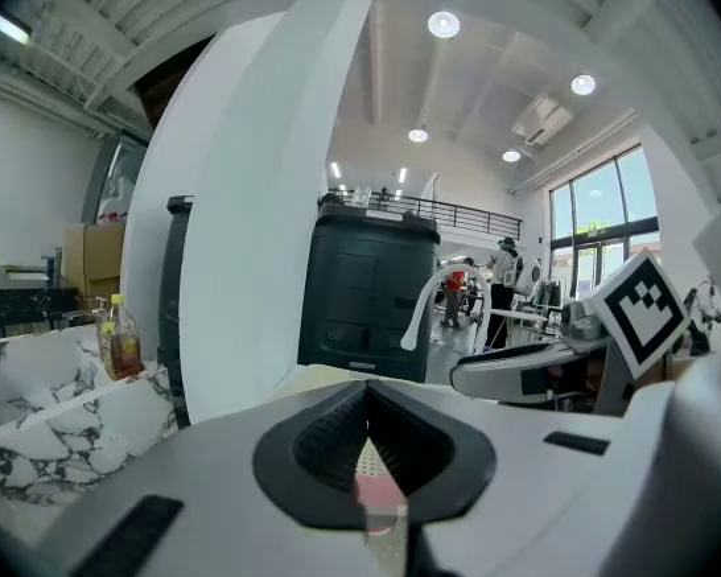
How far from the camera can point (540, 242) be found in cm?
440.3

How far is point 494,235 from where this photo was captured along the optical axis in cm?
516.7

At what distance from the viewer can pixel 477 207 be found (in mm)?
5156

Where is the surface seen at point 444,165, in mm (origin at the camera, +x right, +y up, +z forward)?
(2469, 3596, 4999)

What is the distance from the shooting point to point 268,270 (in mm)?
371

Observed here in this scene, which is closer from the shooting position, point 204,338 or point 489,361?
point 489,361

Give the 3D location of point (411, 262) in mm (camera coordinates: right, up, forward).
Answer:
(191, 98, 729)

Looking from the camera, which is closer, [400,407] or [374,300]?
[400,407]

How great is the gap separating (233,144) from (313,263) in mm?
485

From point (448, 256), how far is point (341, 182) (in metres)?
4.065

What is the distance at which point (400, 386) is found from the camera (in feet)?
0.323

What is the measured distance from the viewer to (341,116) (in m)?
4.665

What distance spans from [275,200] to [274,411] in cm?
36.1

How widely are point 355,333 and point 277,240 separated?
18.21 inches

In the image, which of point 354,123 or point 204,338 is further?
point 354,123

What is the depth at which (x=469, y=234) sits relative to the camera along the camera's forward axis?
528.1cm

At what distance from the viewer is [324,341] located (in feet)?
2.408

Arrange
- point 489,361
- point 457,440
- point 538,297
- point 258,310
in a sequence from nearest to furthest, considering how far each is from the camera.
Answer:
1. point 457,440
2. point 489,361
3. point 258,310
4. point 538,297

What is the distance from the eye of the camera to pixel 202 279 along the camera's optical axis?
34.7 cm

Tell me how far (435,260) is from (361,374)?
1.788ft

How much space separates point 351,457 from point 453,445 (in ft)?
0.201

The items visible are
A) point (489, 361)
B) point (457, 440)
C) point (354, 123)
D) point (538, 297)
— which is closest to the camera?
point (457, 440)

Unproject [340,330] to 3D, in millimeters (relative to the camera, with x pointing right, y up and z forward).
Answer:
(-76, -158, 731)
